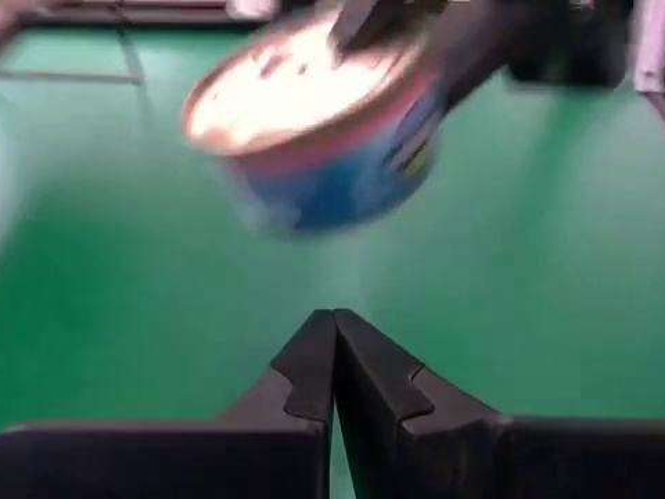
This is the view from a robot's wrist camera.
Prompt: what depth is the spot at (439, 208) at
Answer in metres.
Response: The camera is 0.351 m from the spot at (439, 208).

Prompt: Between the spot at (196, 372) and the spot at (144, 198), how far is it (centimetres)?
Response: My estimate is 16.3 cm.

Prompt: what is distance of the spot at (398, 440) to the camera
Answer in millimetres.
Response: Maybe 60 mm.

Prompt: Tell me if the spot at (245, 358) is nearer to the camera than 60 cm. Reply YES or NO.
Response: YES.

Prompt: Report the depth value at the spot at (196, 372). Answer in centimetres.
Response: It's about 25.4 cm away.

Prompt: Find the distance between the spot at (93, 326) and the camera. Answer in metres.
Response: Depth: 0.270 m.

